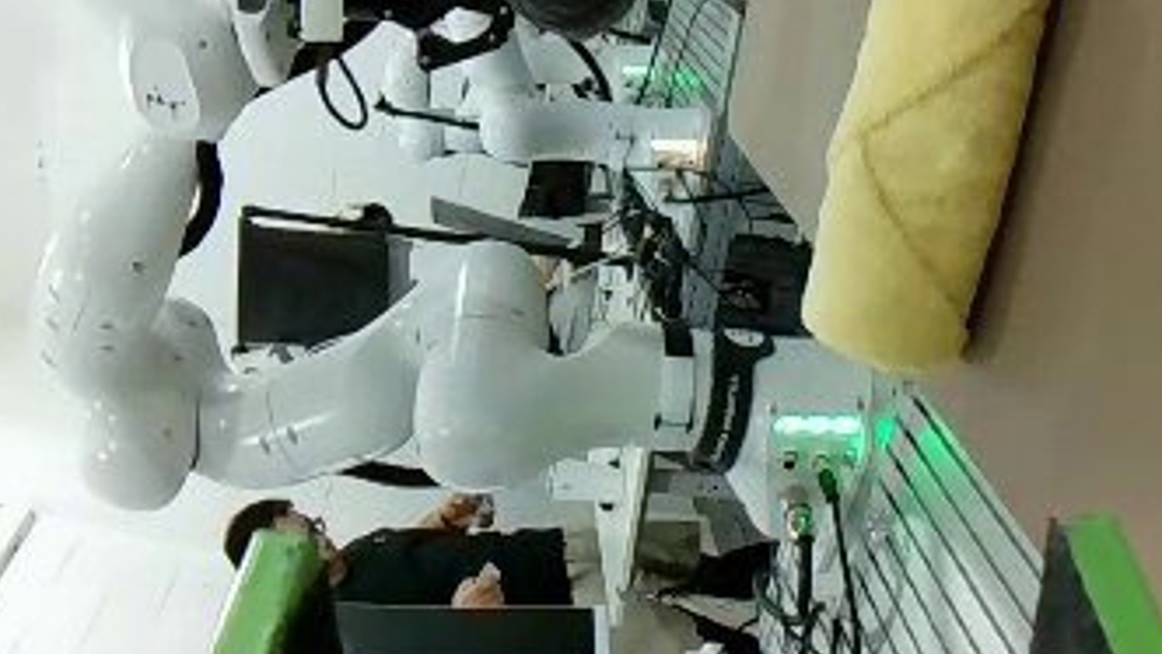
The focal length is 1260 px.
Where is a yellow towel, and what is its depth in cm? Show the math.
Position in the image: (936, 110)
Edges: (843, 98), (1020, 142)
Apparent size = sqrt((1020 - 843)**2 + (142 - 98)**2) = 182 px
True size ~ 8.3 cm
Distance from the camera = focal length * true size / apparent size = 1260 * 8.3 / 182 = 57.5 cm
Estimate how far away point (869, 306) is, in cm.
57.6
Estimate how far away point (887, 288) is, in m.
0.568
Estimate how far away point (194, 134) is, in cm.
82.9
